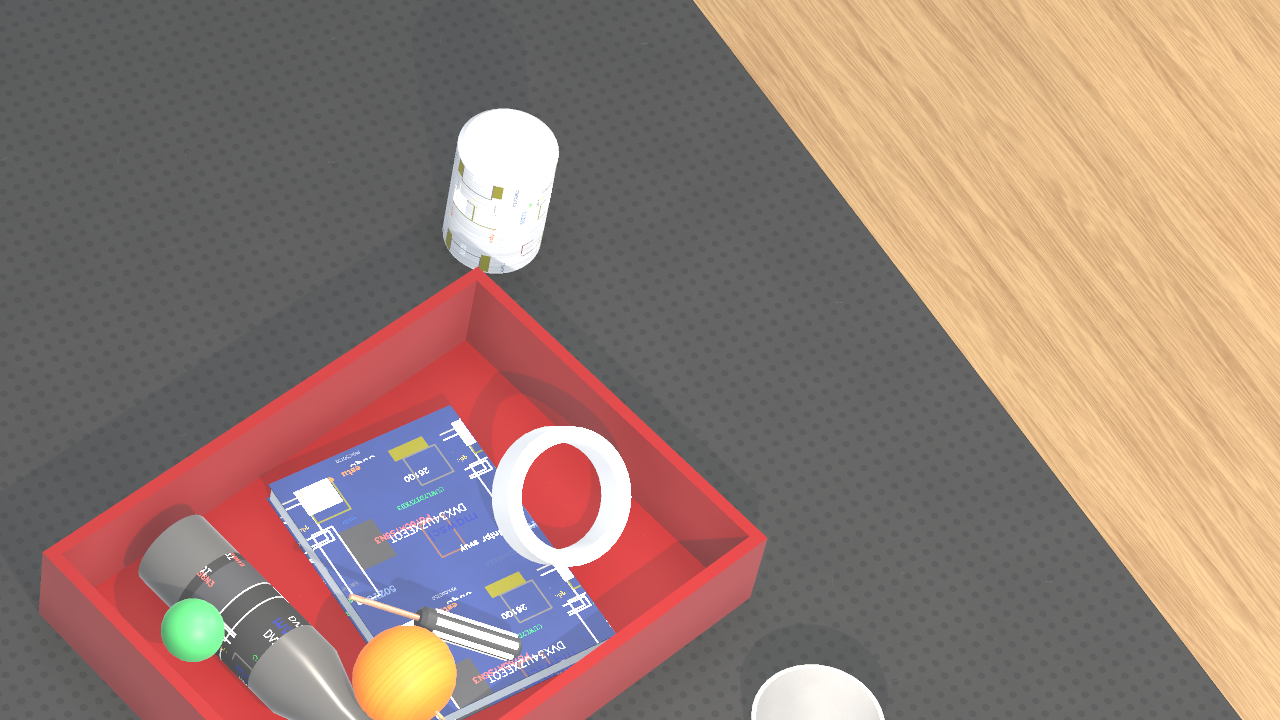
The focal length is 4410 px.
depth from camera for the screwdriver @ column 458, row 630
9.8 feet
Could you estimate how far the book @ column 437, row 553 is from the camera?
10.1 feet
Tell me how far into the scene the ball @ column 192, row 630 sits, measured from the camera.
9.7 feet
